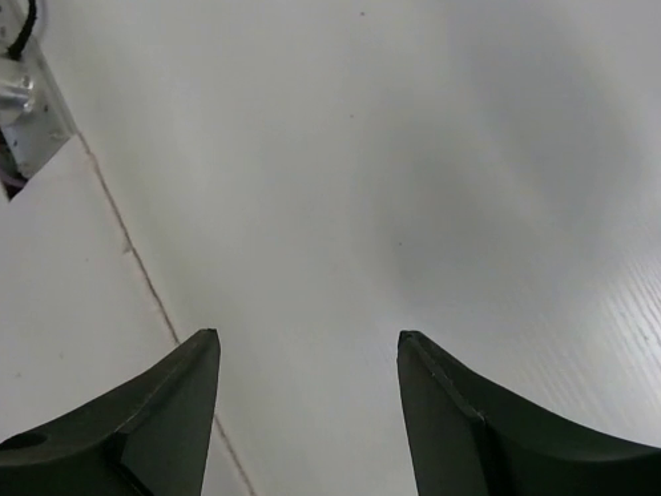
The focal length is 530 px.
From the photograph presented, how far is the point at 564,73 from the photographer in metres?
0.319

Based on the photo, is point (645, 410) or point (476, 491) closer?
point (476, 491)

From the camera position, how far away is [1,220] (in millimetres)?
559

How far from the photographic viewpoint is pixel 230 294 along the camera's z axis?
1.446ft

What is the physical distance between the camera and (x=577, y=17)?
0.314 metres

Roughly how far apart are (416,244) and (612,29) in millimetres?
171

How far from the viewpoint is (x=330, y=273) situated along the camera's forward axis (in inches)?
15.70

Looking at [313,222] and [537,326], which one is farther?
[313,222]

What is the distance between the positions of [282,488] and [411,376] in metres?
0.358

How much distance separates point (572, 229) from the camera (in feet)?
1.065

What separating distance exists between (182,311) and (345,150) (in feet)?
0.684

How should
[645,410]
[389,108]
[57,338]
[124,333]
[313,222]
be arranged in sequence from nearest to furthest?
[645,410], [389,108], [313,222], [124,333], [57,338]

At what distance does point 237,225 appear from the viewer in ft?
1.415

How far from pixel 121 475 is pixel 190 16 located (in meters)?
0.432

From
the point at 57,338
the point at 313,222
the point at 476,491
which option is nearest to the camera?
the point at 476,491

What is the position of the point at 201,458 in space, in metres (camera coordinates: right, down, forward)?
(-0.031, 0.050, 0.122)

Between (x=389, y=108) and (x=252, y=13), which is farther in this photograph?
(x=252, y=13)

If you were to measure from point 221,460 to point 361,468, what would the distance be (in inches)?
5.33

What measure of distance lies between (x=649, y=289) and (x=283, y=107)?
27.6 centimetres

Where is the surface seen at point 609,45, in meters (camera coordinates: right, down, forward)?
(0.161, -0.117, 0.308)

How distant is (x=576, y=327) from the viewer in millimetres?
328

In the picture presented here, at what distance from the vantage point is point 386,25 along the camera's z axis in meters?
0.363

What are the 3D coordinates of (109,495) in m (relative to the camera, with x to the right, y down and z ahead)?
(-0.029, 0.033, 0.068)
